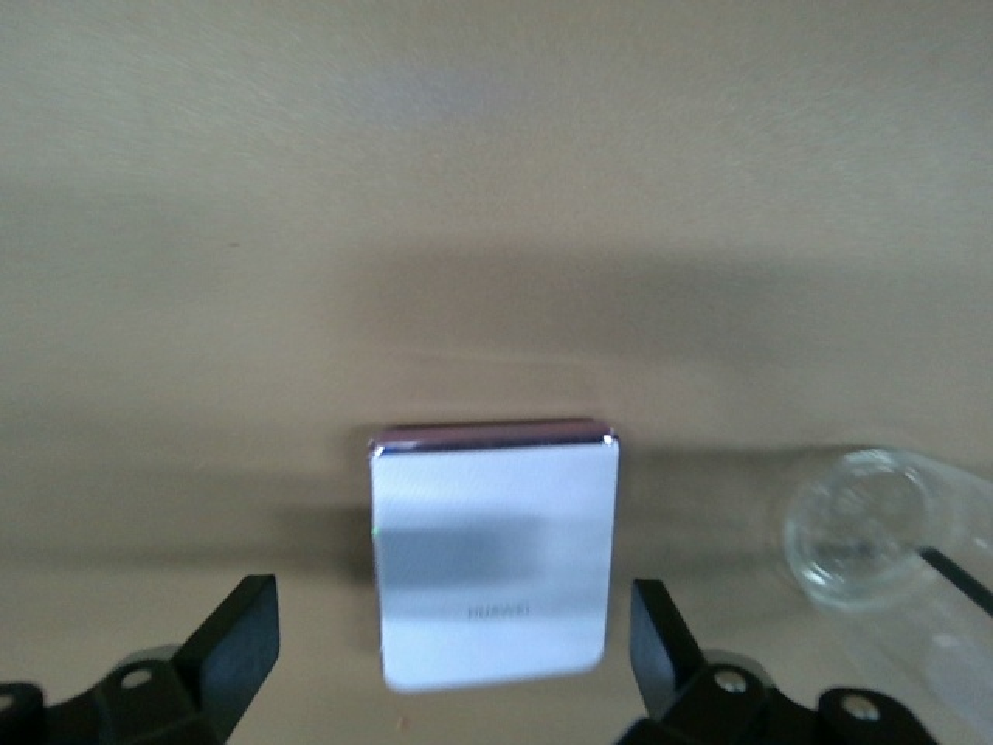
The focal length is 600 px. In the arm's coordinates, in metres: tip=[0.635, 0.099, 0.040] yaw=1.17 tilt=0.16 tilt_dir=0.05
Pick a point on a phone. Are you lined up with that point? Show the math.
Phone: at (495, 551)
Where the gripper would land: (459, 542)
Gap right in the picture ≈ 0.012 m
Gap up in the picture ≈ -0.005 m
Picture right, in the arm's axes = (cos(yaw), sin(yaw)) = (cos(1.17), sin(1.17)) = (0.390, 0.921)
Picture up, in the arm's axes = (-sin(yaw), cos(yaw)) = (-0.921, 0.390)
Move = gap right × picture right + gap up × picture up = 0.012 × (0.390, 0.921) + (-0.005) × (-0.921, 0.390) = (0.009, 0.009) m
Goal = tip + move = (0.635, 0.099) + (0.009, 0.009) = (0.644, 0.108) m
Length of the move = √(0.009² + 0.009²) = 0.013 m
Lined up (within 0.02 m)? 0.013 < 0.02, so yes
